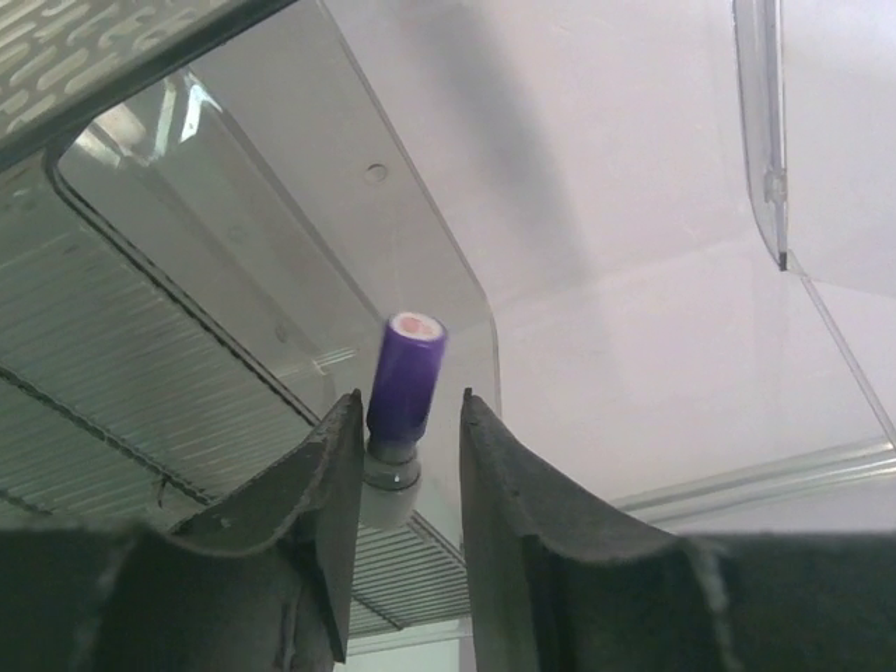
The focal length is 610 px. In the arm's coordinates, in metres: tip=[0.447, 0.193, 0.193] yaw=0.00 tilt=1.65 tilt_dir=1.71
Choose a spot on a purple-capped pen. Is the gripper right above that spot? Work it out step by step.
Purple-capped pen: at (413, 332)
Going straight down, the gripper lands at: (192, 481)
Offset right in the picture ≈ -0.021 m (measured in the arm's xy plane; from this camera angle, the point appears right of the landing spot)
Offset up in the picture ≈ -0.002 m
Picture right, in the arm's axes = (cos(yaw), sin(yaw)) = (cos(0.00), sin(0.00)) = (1.000, 0.000)
Picture up, in the arm's axes = (-sin(yaw), cos(yaw)) = (0.000, 1.000)
Move = offset right · picture right + offset up · picture up = -0.021 · (1.000, 0.000) + (-0.002) · (0.000, 1.000) = (-0.021, -0.002) m
New position = tip + move = (0.447, 0.193) + (-0.021, -0.002) = (0.426, 0.191) m
Length of the move = √((-0.021)² + (-0.002)²) = 0.021 m
Lined up (within 0.02 m)? 0.021 ≥ 0.02, so no
